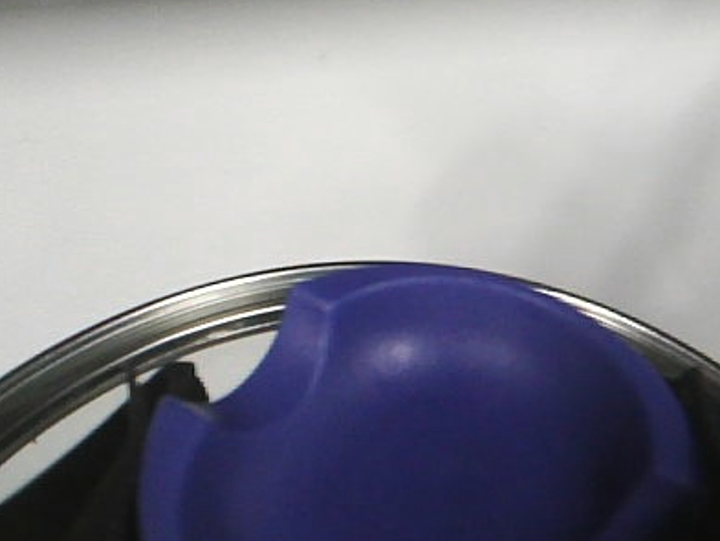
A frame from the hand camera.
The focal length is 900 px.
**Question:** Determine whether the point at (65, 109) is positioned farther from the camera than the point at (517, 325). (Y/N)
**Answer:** Y

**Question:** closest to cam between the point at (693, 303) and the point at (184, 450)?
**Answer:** The point at (184, 450)

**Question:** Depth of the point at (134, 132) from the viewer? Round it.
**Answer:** Approximately 40 cm

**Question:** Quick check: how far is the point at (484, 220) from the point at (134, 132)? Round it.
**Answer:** Approximately 17 cm

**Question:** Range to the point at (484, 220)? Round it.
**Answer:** Approximately 45 cm

